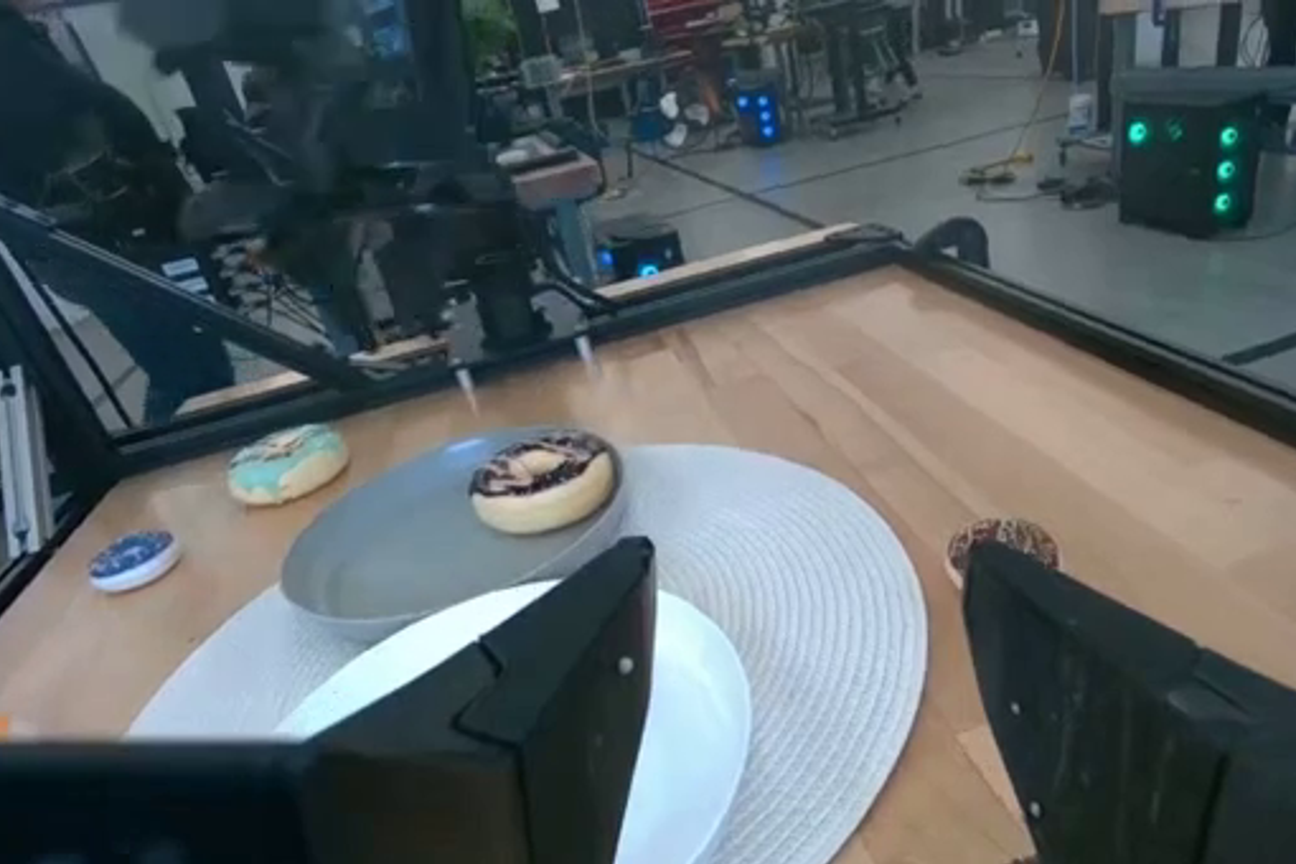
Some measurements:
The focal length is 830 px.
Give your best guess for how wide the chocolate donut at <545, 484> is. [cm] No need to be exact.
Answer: I'd put it at 8 centimetres.
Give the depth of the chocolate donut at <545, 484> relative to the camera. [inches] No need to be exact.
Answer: Looks like 18 inches.
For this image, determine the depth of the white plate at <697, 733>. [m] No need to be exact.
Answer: 0.30 metres, roughly.
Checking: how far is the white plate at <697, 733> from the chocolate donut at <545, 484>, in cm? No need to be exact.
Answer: Looks like 19 centimetres.
